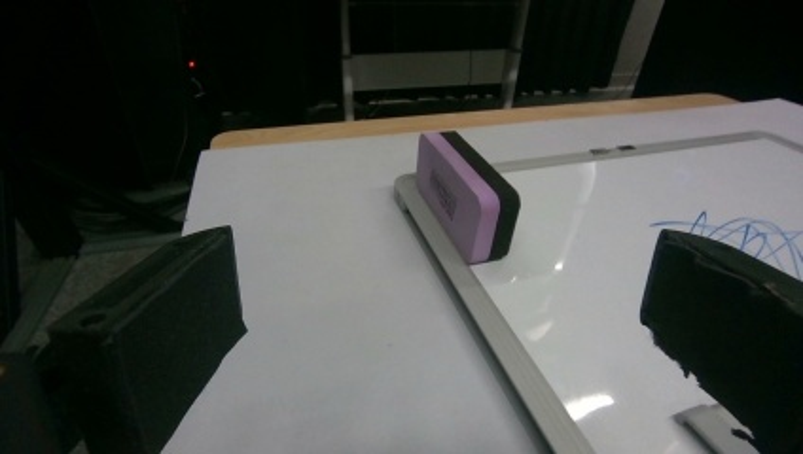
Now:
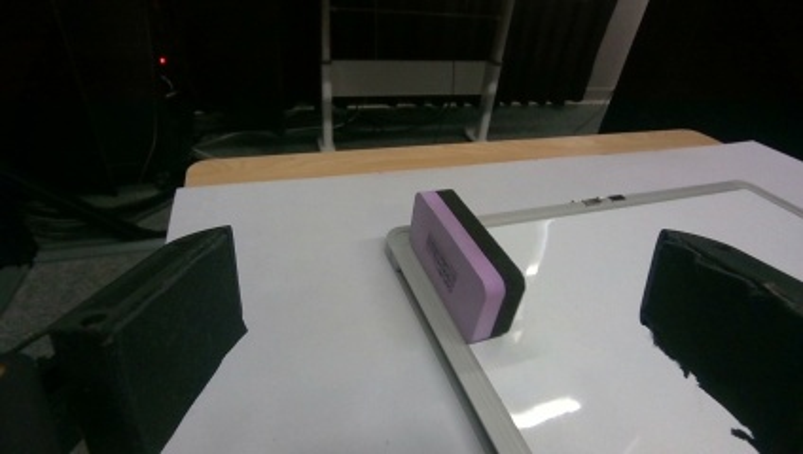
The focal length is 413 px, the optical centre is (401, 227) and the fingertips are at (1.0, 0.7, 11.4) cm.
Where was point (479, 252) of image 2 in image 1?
[476, 175]
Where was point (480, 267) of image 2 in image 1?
[475, 186]
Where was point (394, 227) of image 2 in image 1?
[402, 174]
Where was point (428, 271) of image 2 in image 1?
[432, 206]
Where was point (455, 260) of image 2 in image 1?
[454, 185]
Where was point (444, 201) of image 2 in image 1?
[446, 139]
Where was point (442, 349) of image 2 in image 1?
[443, 268]
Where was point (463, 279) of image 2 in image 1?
[462, 202]
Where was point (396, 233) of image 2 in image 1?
[404, 179]
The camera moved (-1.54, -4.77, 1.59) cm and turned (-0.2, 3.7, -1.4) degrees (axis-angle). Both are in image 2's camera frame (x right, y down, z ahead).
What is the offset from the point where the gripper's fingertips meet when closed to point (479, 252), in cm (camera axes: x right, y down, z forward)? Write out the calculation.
Same point in image 1: (476, 175)
Lens distortion: small
Corrected for the turn = (476, 175) rotated by (0.2, -3.7, 1.4) degrees = (450, 176)
Shift in y = 176 − 252 = -76 px
Pixels from centre = 176 − 227 = -51 px
Depth = (focal length × move down − pixels from centre × move ahead) / shift = (413 × (-4.77) − (-51) × 1.59) / (-76) = (-1970.01 − (-81.09)) / (-76) = -1888.92 / (-76) = 24.9 cm
Right of the camera = (x − centre x) × depth / focal length = (479 − 401) × 24.9 / 413 = 4.7 cm
Down from the camera = (y − centre y) × depth / focal length = (252 − 227) × 24.9 / 413 = 1.5 cm
Offset = (right, down, depth) − fingertips = (4.7, 1.5, 24.9) − (1.0, 0.7, 11.4) = (3.7, 0.8, 13.5) cm
Between the fingers? no
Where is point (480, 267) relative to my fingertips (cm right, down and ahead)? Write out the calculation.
Same point in image 1: (475, 186)
Lens distortion: small
Corrected for the turn = (475, 186) rotated by (0.2, -3.7, 1.4) degrees = (449, 186)
Shift in y = 186 − 267 = -81 px
Pixels from centre = 186 − 227 = -41 px
Depth = (focal length × move down − pixels from centre × move ahead) / shift = (413 × (-4.77) − (-41) × 1.59) / (-81) = (-1970.01 − (-65.19)) / (-81) = -1904.82 / (-81) = 23.5 cm
Right of the camera = (x − centre x) × depth / focal length = (480 − 401) × 23.5 / 413 = 4.5 cm
Down from the camera = (y − centre y) × depth / focal length = (267 − 227) × 23.5 / 413 = 2.3 cm
Offset = (right, down, depth) − fingertips = (4.5, 2.3, 23.5) − (1.0, 0.7, 11.4) = (3.5, 1.6, 12.1) cm
Between the fingers? no
